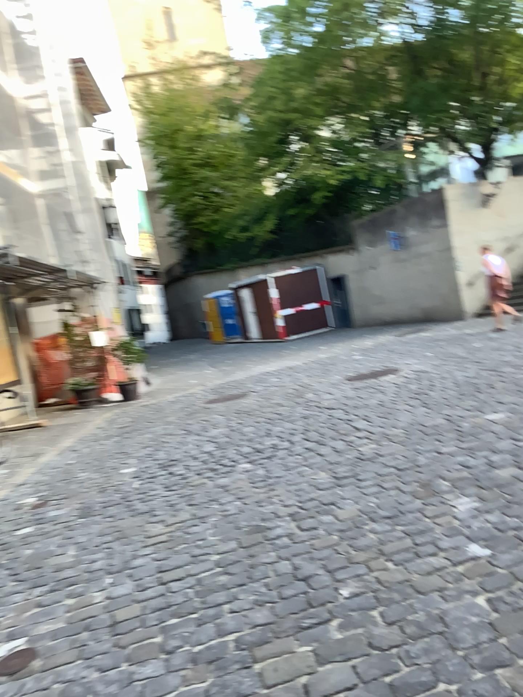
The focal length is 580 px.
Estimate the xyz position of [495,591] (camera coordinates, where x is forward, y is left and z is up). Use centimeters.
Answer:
(221, -90, -96)

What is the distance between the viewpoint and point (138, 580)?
9.88ft

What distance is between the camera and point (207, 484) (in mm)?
4332

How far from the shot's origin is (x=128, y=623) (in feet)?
8.55

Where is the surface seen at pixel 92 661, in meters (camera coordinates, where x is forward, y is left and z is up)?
(2.39, 0.69, -1.32)

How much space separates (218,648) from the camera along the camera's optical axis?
2260mm

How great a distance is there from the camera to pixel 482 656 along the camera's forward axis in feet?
6.16

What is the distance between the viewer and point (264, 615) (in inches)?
95.0

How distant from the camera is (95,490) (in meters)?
4.83

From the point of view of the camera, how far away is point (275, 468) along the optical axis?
173 inches

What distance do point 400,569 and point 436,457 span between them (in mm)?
1436

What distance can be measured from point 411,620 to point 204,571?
116 centimetres

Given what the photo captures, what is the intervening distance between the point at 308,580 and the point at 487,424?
223 centimetres

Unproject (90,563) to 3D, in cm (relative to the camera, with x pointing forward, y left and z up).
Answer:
(336, 99, -129)

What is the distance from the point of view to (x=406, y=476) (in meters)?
3.61
